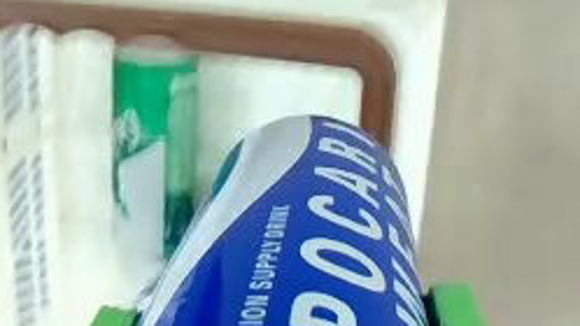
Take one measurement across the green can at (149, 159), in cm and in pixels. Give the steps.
Real size ~ 4.9 cm
Edge pixels: (112, 159), (194, 159)
Size in pixels = 194 - 112 = 82 px
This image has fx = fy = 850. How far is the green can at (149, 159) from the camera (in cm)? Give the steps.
Depth = focal length * real size / size in pixels = 850 * 4.9 / 82 = 50.8 cm
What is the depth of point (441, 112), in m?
0.487
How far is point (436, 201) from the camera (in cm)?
50.2
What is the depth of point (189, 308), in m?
0.119
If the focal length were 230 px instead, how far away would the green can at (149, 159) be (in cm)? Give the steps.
Depth = focal length * real size / size in pixels = 230 * 4.9 / 82 = 13.7 cm
